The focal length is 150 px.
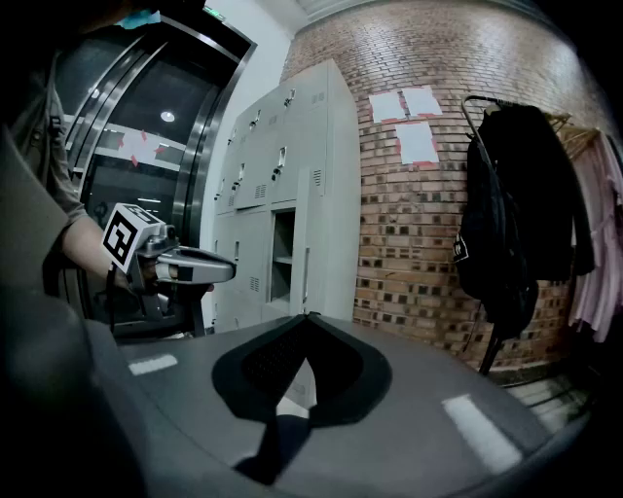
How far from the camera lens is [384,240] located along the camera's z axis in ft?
2.473

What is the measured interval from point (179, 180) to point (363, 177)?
1.342m

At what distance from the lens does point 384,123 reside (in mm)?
723

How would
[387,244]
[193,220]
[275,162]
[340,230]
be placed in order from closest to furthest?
1. [340,230]
2. [275,162]
3. [387,244]
4. [193,220]

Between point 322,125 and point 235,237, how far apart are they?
71.3 cm

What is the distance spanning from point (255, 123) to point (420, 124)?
3.348 ft

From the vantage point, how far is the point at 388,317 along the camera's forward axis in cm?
72.0

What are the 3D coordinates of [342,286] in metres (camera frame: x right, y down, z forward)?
(0.134, 0.180, 0.620)

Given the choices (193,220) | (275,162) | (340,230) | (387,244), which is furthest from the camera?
(193,220)

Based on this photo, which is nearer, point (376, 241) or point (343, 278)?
point (343, 278)

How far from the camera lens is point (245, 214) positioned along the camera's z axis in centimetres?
73.7

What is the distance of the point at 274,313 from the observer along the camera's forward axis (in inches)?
23.44

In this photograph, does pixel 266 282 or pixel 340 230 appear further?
pixel 266 282

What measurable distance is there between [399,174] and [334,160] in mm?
474

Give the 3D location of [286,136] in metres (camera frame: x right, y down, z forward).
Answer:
(-0.116, -0.513, 0.597)

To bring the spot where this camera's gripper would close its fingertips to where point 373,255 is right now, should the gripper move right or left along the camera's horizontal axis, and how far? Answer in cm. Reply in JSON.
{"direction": "right", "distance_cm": 35.3}

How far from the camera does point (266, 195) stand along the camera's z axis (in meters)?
0.648

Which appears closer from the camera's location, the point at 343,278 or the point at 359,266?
the point at 343,278

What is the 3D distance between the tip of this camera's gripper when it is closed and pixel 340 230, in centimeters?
47.6

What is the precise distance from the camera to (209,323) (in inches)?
36.85

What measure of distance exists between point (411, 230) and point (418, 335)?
576 mm

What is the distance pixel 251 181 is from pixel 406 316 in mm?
1105

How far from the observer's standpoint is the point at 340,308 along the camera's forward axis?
0.626 metres

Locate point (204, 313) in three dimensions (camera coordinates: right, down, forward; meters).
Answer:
(-0.812, 0.523, 0.920)

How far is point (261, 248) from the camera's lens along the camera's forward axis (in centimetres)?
65.3

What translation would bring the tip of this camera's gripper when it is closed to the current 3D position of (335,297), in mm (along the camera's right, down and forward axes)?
(102, 152, 452)

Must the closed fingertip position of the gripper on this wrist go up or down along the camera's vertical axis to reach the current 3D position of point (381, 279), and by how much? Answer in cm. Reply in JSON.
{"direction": "down", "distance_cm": 13.7}
